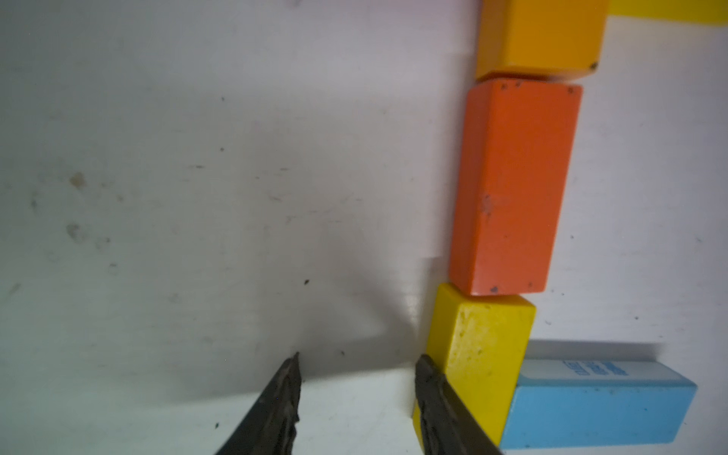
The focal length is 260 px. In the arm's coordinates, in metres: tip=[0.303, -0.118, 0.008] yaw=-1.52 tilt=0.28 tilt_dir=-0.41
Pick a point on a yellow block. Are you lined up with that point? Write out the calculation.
Yellow block: pixel (480, 355)
Spot straight below the gripper: (358, 360)
Offset right in the image ≈ 0.041 m
Offset up in the image ≈ 0.010 m
Image right, in the arm's axes = (cos(yaw), sin(yaw)) = (cos(-1.52), sin(-1.52)) = (0.051, -0.999)
Image up, in the arm's axes = (-sin(yaw), cos(yaw)) = (0.999, 0.051)
Move = offset right × image right + offset up × image up = 0.041 × (0.051, -0.999) + 0.010 × (0.999, 0.051) = (0.012, -0.040) m
New position = tip + move = (0.303, -0.118) + (0.012, -0.040) = (0.315, -0.158) m
Length of the move = √(0.012² + (-0.040)²) = 0.042 m
Lined up (within 0.02 m)? 0.042 ≥ 0.02, so no
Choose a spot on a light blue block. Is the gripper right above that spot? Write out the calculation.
Light blue block: pixel (590, 410)
Spot straight below the gripper: (358, 360)
Offset right in the image ≈ 0.091 m
Offset up in the image ≈ -0.021 m
Image right, in the arm's axes = (cos(yaw), sin(yaw)) = (cos(-1.52), sin(-1.52)) = (0.051, -0.999)
Image up, in the arm's axes = (-sin(yaw), cos(yaw)) = (0.999, 0.051)
Move = offset right × image right + offset up × image up = 0.091 × (0.051, -0.999) + (-0.021) × (0.999, 0.051) = (-0.016, -0.092) m
New position = tip + move = (0.303, -0.118) + (-0.016, -0.092) = (0.287, -0.210) m
Length of the move = √((-0.016)² + (-0.092)²) = 0.093 m
Lined up (within 0.02 m)? 0.093 ≥ 0.02, so no
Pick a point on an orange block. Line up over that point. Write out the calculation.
Orange block: pixel (512, 188)
Spot straight below the gripper: (358, 360)
Offset right in the image ≈ 0.045 m
Offset up in the image ≈ 0.063 m
Image right, in the arm's axes = (cos(yaw), sin(yaw)) = (cos(-1.52), sin(-1.52)) = (0.051, -0.999)
Image up, in the arm's axes = (-sin(yaw), cos(yaw)) = (0.999, 0.051)
Move = offset right × image right + offset up × image up = 0.045 × (0.051, -0.999) + 0.063 × (0.999, 0.051) = (0.065, -0.042) m
New position = tip + move = (0.303, -0.118) + (0.065, -0.042) = (0.368, -0.160) m
Length of the move = √(0.065² + (-0.042)²) = 0.077 m
Lined up before moving (within 0.02 m)? 0.077 ≥ 0.02, so no
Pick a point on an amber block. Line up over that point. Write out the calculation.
Amber block: pixel (539, 35)
Spot straight below the gripper: (358, 360)
Offset right in the image ≈ 0.046 m
Offset up in the image ≈ 0.100 m
Image right, in the arm's axes = (cos(yaw), sin(yaw)) = (cos(-1.52), sin(-1.52)) = (0.051, -0.999)
Image up, in the arm's axes = (-sin(yaw), cos(yaw)) = (0.999, 0.051)
Move = offset right × image right + offset up × image up = 0.046 × (0.051, -0.999) + 0.100 × (0.999, 0.051) = (0.102, -0.041) m
New position = tip + move = (0.303, -0.118) + (0.102, -0.041) = (0.405, -0.159) m
Length of the move = √(0.102² + (-0.041)²) = 0.110 m
Lined up before moving (within 0.02 m)? 0.110 ≥ 0.02, so no
